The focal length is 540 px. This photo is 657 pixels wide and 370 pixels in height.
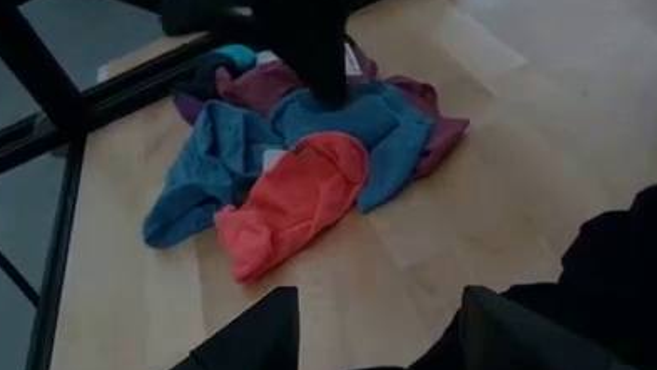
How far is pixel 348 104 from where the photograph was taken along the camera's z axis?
0.413 metres

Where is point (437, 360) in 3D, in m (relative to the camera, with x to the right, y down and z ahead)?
(0.055, 0.089, 0.270)

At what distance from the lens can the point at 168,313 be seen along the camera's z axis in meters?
0.377

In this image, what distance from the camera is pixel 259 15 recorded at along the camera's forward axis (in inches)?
13.82

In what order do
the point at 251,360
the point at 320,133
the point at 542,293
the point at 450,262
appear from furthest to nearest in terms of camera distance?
the point at 320,133, the point at 450,262, the point at 542,293, the point at 251,360

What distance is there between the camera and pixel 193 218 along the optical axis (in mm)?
421

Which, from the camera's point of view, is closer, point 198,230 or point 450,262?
point 450,262

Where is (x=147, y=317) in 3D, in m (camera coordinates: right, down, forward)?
(-0.128, 0.094, 0.381)

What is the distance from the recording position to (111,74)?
74.0 centimetres

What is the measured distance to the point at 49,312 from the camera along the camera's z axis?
1.387 ft

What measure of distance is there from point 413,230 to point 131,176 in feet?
1.004

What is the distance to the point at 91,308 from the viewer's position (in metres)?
0.409

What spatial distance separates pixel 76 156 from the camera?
0.605 meters

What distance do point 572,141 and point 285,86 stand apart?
232 millimetres

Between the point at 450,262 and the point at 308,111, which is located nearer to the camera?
the point at 450,262

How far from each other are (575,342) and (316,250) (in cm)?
30.1

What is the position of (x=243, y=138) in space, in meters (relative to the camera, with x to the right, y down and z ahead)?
(-0.067, -0.036, 0.430)

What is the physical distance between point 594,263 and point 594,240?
0.64 inches

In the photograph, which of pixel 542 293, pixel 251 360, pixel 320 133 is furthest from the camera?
pixel 320 133

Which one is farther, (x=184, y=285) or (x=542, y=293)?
(x=184, y=285)

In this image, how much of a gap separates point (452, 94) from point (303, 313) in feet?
0.749

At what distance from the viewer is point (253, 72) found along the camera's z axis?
491 millimetres

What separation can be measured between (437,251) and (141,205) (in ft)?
0.922
